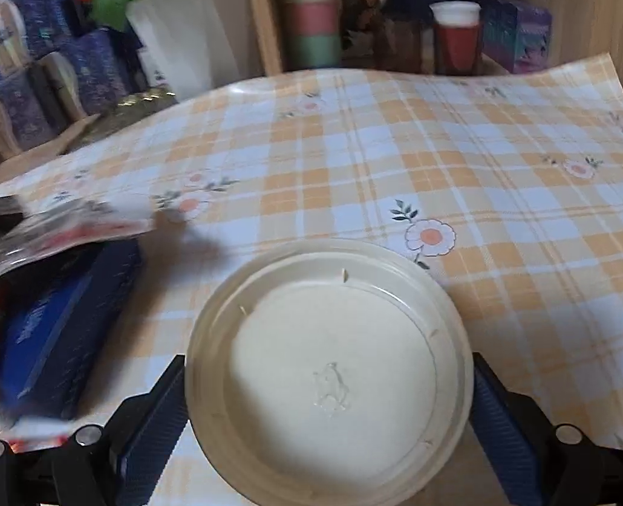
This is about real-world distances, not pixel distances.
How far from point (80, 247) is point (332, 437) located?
0.179 m

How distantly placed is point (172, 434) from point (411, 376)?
0.234ft

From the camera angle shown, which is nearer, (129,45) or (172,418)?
(172,418)

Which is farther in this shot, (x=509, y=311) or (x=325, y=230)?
(x=325, y=230)

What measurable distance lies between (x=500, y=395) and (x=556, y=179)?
0.232m

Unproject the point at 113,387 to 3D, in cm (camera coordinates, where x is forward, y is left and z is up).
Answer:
(17.2, 10.8, -7.1)

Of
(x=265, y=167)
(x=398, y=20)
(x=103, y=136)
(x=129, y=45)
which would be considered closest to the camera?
(x=265, y=167)

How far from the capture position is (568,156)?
0.262 m

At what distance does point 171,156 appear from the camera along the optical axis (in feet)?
1.127

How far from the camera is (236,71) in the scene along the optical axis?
43.5 cm

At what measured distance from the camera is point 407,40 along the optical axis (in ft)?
1.409

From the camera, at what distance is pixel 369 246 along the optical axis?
0.119 m

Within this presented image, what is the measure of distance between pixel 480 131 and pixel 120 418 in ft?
1.098

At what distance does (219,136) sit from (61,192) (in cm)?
19.3

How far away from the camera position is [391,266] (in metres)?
0.115

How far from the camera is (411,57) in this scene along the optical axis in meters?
0.444

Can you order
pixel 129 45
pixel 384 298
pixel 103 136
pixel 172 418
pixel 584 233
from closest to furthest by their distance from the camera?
pixel 172 418, pixel 384 298, pixel 584 233, pixel 103 136, pixel 129 45

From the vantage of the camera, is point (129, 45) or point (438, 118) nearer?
point (438, 118)

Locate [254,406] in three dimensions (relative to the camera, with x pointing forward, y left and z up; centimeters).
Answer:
(10.5, 1.8, -4.6)

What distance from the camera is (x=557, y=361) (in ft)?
0.475

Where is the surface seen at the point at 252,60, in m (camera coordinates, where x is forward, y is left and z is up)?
(0.443, 0.080, 0.254)

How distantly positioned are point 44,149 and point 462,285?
0.754 metres

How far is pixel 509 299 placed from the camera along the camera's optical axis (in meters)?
0.175
